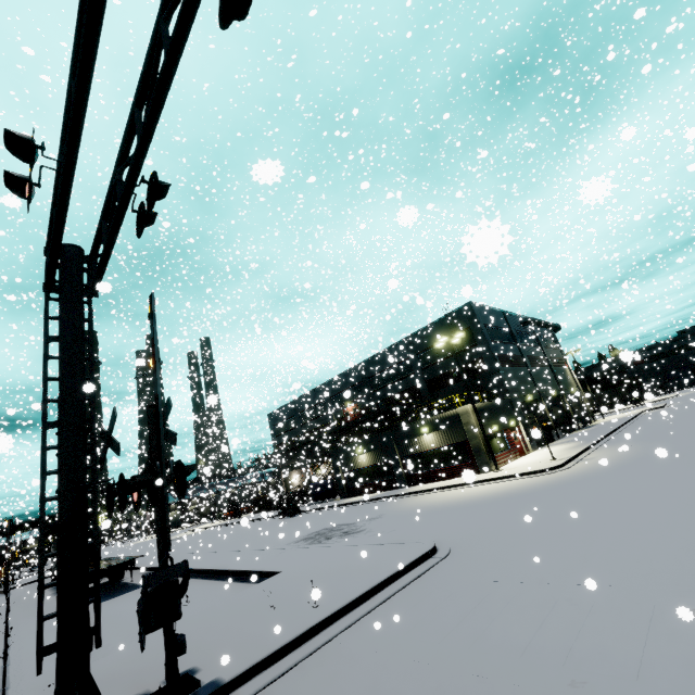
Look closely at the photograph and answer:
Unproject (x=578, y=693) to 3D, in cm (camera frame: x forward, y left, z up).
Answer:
(409, -272, -407)

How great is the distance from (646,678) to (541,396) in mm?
37229

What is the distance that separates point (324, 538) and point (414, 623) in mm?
12822

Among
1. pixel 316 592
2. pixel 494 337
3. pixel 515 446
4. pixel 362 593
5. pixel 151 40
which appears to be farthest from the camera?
pixel 494 337

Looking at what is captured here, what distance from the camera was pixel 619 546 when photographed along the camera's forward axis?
767cm

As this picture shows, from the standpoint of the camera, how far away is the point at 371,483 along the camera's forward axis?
3288 centimetres

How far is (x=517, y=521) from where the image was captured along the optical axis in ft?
38.3

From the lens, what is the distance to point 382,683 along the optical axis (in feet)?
17.2

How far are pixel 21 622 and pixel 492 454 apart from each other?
1099 inches

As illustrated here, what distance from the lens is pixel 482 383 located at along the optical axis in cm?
3369

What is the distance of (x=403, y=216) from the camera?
2795 millimetres

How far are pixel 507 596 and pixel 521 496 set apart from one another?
31.8 feet

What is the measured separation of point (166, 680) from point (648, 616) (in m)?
7.79

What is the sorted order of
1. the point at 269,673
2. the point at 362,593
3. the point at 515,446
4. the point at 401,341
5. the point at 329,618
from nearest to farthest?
the point at 269,673
the point at 329,618
the point at 362,593
the point at 515,446
the point at 401,341

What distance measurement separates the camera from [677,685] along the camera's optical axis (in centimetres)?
383

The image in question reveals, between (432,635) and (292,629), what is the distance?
307 centimetres

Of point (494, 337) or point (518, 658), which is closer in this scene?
point (518, 658)

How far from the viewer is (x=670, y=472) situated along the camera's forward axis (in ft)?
41.0

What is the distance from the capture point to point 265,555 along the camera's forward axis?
1653cm

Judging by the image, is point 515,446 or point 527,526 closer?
point 527,526

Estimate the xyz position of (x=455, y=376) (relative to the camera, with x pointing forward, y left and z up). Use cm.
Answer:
(3562, -1108, -295)

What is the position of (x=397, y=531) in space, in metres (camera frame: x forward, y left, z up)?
(15.15, -2.20, -8.02)

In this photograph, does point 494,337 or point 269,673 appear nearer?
point 269,673
